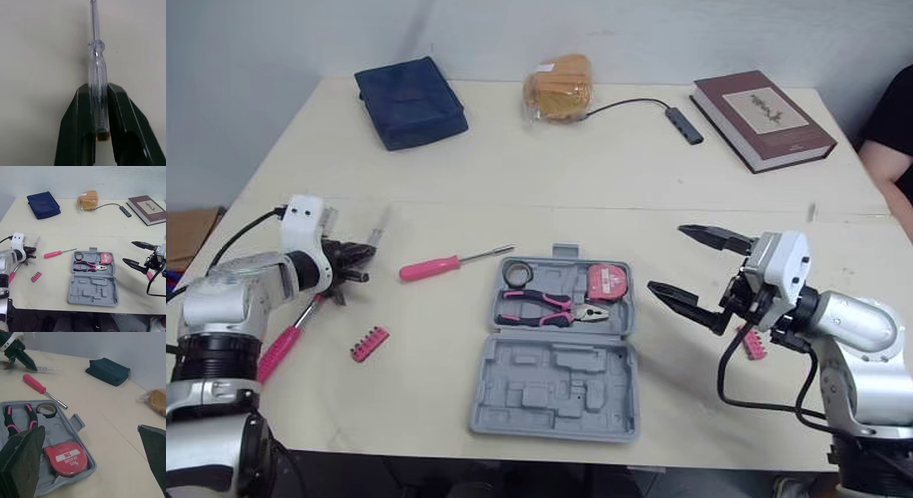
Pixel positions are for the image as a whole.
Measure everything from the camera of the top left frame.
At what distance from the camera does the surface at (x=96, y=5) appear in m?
about 0.108 m
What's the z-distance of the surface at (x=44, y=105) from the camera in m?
about 0.100 m
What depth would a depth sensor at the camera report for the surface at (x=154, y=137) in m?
about 0.055 m
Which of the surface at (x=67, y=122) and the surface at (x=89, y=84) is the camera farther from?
the surface at (x=89, y=84)
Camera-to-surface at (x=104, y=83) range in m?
about 0.091 m
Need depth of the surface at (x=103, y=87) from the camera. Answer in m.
about 0.090 m
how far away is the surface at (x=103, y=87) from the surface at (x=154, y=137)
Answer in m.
about 0.044 m
